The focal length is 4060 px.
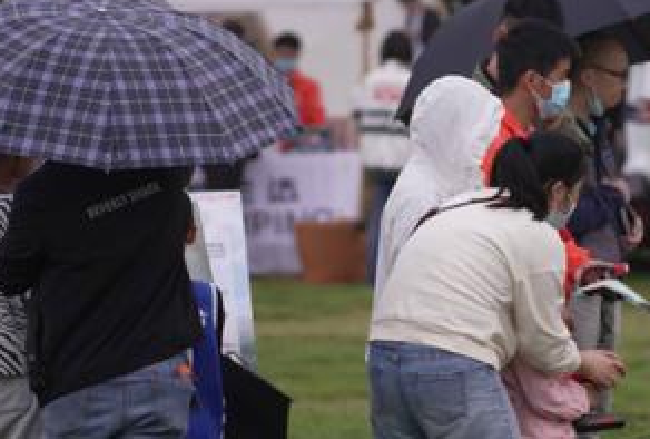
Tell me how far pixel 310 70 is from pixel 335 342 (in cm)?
1951

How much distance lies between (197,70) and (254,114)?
186mm

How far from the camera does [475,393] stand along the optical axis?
10368 millimetres

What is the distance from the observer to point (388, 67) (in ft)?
93.7

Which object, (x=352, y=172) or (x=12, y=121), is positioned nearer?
(x=12, y=121)

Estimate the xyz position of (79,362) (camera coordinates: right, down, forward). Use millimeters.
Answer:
(-610, 353, 10104)

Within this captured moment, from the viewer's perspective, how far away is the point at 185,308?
10.4 m

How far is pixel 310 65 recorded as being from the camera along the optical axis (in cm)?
4324

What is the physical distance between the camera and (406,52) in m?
28.5

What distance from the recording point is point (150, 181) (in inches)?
405

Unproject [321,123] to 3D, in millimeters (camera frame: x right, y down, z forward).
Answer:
(-26, -740, 31404)

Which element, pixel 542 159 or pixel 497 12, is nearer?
pixel 542 159

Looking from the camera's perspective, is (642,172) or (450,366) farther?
(642,172)

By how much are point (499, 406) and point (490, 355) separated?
15cm

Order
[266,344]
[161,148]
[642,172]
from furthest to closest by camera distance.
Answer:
[642,172] > [266,344] > [161,148]

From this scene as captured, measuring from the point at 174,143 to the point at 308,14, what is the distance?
33968 mm

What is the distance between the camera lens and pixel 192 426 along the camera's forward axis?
11.3 meters

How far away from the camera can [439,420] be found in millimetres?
10437

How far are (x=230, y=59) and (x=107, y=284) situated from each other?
0.75 m

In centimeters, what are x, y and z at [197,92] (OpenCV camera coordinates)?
(-32, -32, 1015)

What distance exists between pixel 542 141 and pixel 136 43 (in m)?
1.14

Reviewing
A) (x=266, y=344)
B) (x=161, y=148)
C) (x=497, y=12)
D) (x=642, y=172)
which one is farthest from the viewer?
(x=642, y=172)

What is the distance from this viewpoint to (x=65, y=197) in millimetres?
10153
